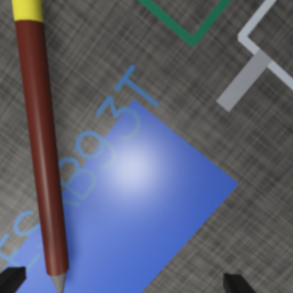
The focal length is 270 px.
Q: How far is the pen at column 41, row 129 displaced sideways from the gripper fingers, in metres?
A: 0.031 left
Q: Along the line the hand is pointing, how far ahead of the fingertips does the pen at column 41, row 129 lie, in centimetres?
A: 0.5
